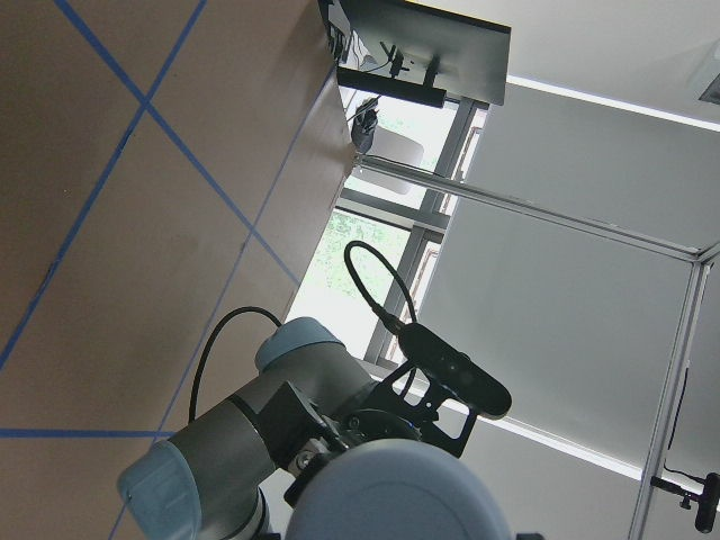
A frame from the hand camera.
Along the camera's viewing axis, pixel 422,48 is 41 in out.
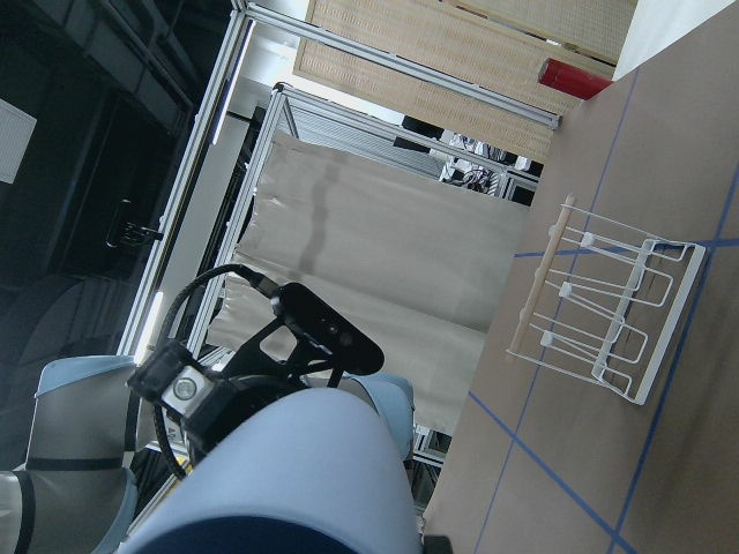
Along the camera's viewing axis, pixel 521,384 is 45 in out.
